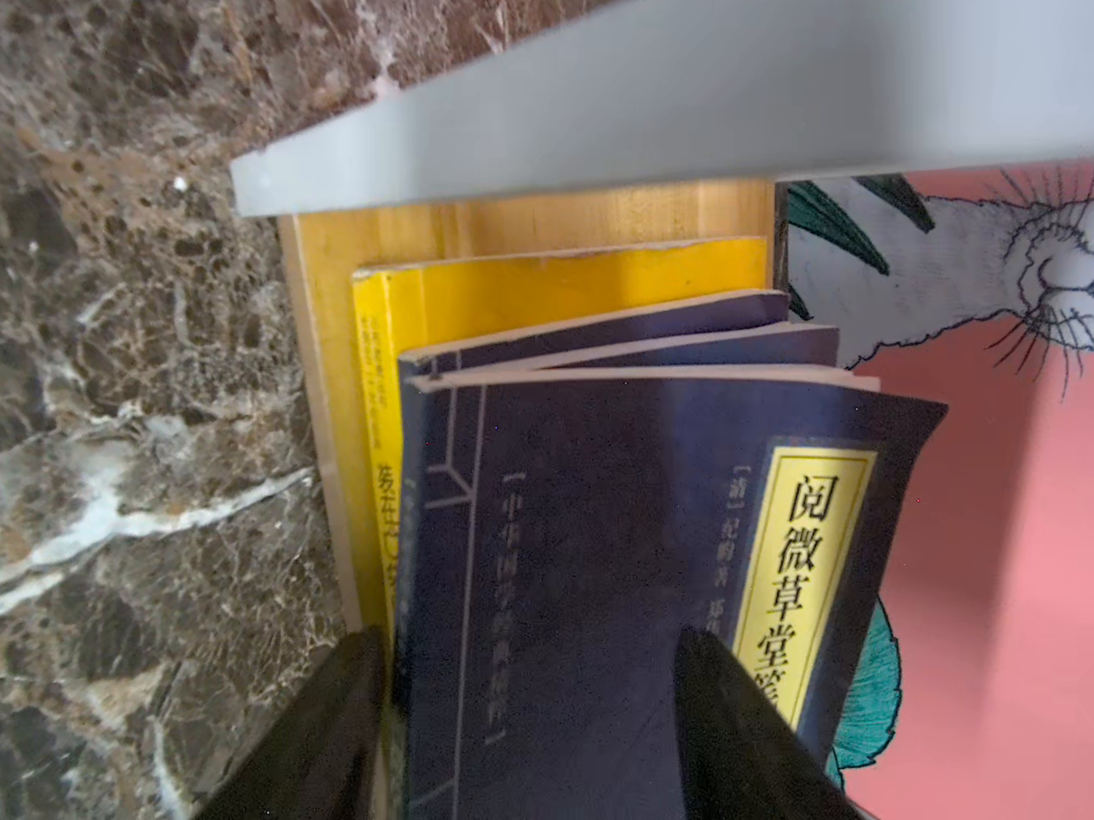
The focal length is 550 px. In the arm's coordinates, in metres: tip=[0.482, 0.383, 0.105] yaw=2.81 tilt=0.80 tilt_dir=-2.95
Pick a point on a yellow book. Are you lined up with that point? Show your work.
Yellow book: at (555, 273)
Spot straight below the gripper: (486, 639)
Error right in the picture ≈ 0.035 m
Error up in the picture ≈ 0.063 m
Picture right, in the arm's axes = (cos(yaw), sin(yaw)) = (cos(2.81), sin(2.81)) = (-0.946, 0.326)
Picture up, in the arm's axes = (-sin(yaw), cos(yaw)) = (-0.326, -0.946)
Move = error right × picture right + error up × picture up = 0.035 × (-0.946, 0.326) + 0.063 × (-0.326, -0.946) = (-0.054, -0.048) m
Goal = tip + move = (0.482, 0.383) + (-0.054, -0.048) = (0.428, 0.335) m
Distance to move = √((-0.054)² + (-0.048)²) = 0.072 m
Lined up (within 0.02 m)? 0.072 ≥ 0.02, so no
